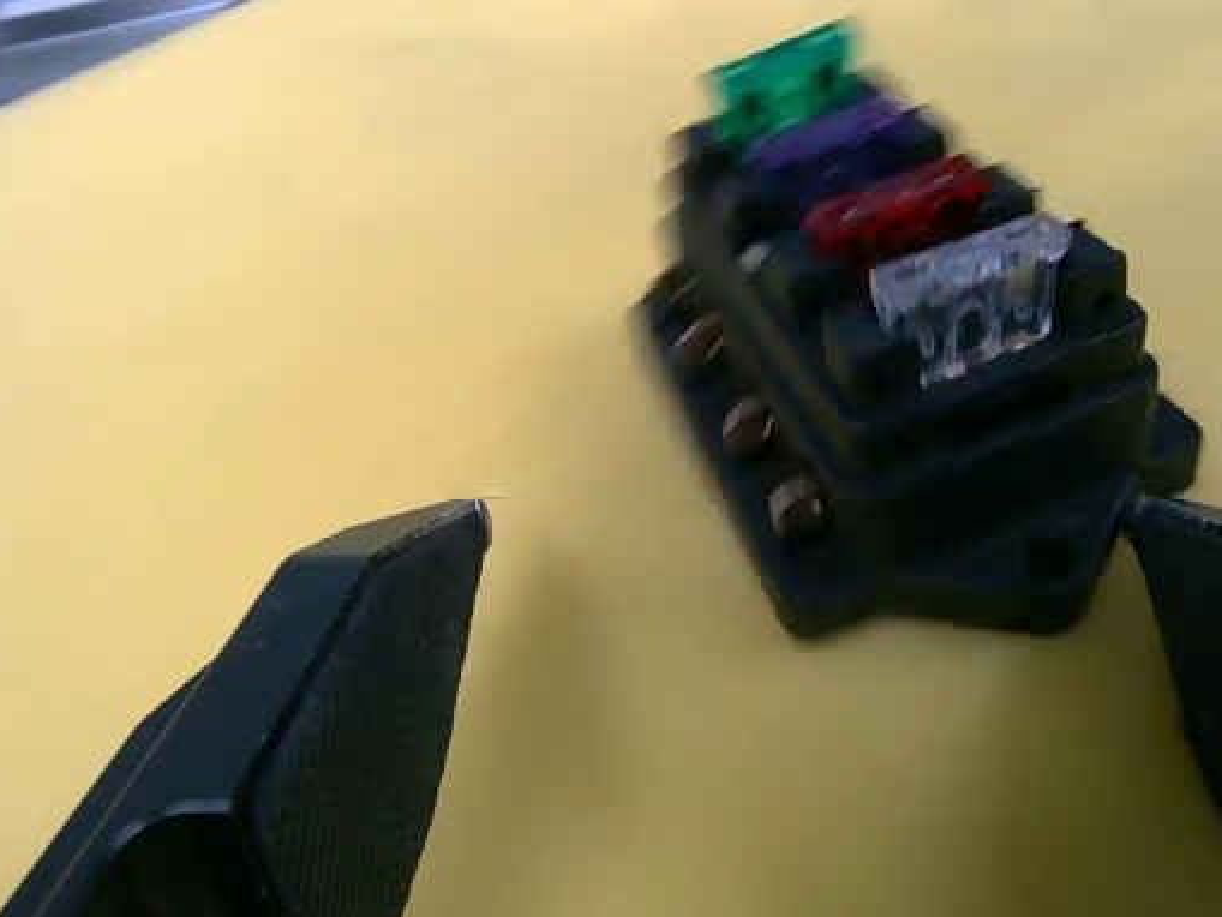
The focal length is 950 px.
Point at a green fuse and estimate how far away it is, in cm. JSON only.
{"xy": [788, 82], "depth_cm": 12.5}
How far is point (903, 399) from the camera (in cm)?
9.5
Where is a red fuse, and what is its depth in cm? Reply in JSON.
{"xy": [918, 210], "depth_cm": 10.2}
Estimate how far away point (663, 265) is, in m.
0.16
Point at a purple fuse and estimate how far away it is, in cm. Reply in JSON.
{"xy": [863, 142], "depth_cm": 11.6}
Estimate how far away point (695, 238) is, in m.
0.13
